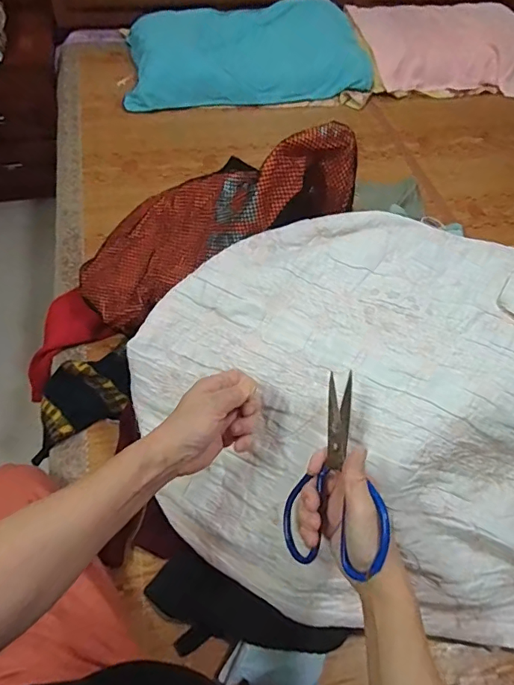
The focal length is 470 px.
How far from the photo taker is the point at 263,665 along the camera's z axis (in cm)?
56.0

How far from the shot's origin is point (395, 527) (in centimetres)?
50.5

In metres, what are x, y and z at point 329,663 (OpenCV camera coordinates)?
(0.089, 0.391, 0.580)

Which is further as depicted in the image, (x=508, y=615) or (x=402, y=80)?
(x=402, y=80)

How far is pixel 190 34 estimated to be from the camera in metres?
1.33

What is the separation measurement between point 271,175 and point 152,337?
265mm

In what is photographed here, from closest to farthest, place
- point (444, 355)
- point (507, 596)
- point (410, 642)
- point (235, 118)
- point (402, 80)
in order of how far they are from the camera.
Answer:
1. point (410, 642)
2. point (444, 355)
3. point (507, 596)
4. point (235, 118)
5. point (402, 80)

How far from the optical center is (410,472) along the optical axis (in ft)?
1.61

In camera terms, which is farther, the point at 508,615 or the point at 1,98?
the point at 1,98

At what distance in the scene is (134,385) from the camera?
2.000 feet

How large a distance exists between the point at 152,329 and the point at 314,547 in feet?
1.05

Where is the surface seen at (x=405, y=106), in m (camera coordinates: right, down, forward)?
(0.435, -0.691, 1.344)

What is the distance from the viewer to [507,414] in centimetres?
49.3

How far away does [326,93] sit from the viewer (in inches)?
52.77

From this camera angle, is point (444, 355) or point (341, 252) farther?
point (341, 252)

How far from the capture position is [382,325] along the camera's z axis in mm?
541

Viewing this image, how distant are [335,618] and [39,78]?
5.118 ft

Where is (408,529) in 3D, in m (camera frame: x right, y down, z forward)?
(0.166, 0.205, 0.514)

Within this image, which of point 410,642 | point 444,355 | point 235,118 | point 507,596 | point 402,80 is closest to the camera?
point 410,642

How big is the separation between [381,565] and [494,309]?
0.32 metres

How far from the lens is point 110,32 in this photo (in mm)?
1473

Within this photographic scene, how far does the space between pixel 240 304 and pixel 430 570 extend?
376 mm

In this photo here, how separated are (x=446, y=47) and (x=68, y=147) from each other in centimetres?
118.1
